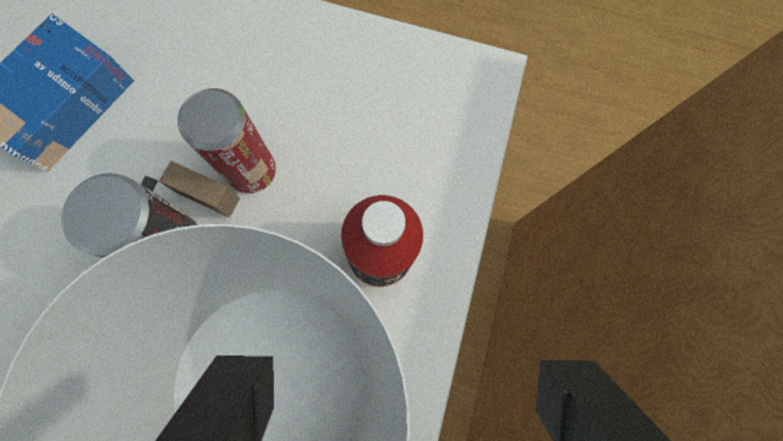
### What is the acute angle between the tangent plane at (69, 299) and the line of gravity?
Approximately 7°.

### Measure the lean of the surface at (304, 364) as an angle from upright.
Approximately 90°.

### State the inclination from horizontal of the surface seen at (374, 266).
Approximately 58°.

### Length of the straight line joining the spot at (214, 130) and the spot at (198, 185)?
Approximately 10 cm.

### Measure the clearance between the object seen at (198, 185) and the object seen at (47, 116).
Approximately 12 cm.

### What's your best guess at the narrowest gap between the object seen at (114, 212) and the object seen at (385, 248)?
Approximately 15 cm.

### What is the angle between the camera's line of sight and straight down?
Approximately 13°.

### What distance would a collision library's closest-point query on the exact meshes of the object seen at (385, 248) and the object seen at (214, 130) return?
Approximately 10 cm.

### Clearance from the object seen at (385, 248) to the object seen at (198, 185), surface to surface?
Approximately 12 cm.

